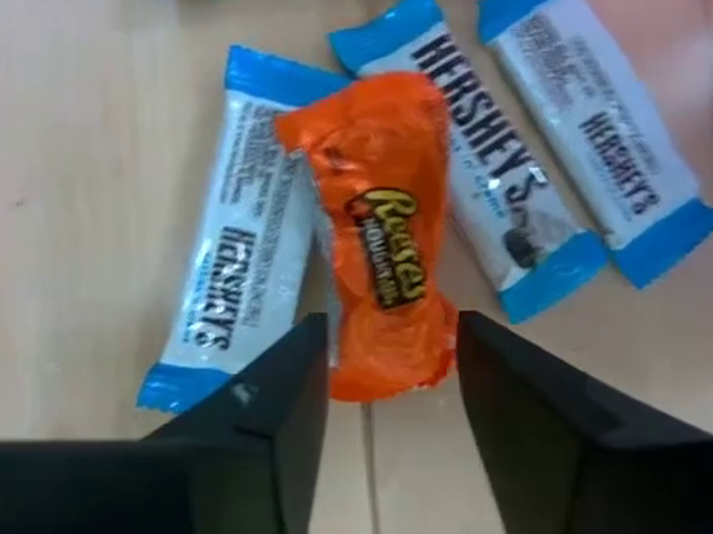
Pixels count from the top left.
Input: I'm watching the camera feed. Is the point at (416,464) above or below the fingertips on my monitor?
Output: below
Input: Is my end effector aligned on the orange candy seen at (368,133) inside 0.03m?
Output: no
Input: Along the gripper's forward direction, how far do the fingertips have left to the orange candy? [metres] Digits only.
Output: 0.027
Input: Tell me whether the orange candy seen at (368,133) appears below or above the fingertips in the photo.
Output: above
